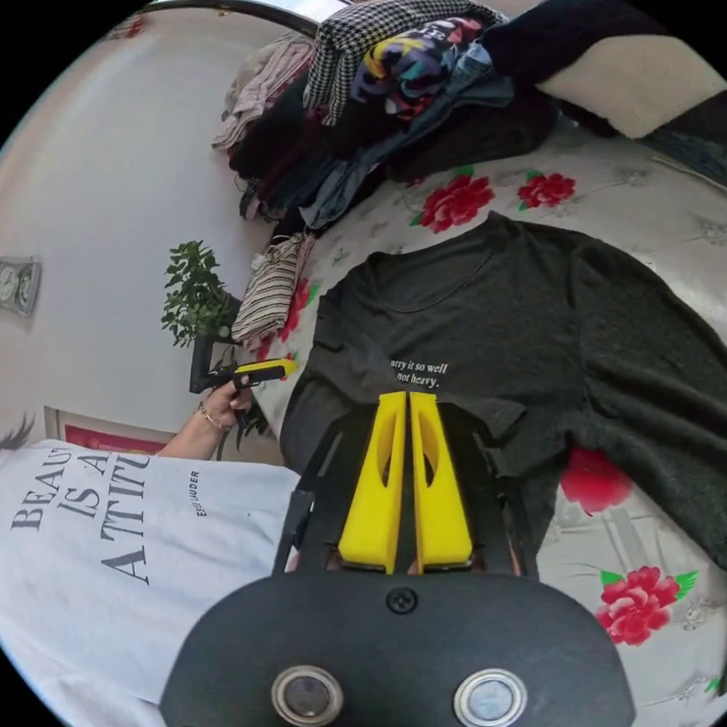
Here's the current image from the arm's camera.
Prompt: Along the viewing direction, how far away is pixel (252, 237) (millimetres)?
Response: Maybe 1601 millimeters.

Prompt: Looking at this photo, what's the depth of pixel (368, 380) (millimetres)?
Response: Its depth is about 497 millimeters.

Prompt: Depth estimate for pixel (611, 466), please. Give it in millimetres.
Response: I'd say 174 millimeters.

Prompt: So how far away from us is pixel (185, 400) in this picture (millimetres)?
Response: Approximately 1632 millimeters.

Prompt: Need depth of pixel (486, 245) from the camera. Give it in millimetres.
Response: Pixel (486, 245) sits about 384 millimeters away.

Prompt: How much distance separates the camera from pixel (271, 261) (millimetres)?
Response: Close to 1085 millimeters.

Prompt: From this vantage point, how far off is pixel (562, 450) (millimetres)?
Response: Roughly 204 millimeters from the viewpoint.

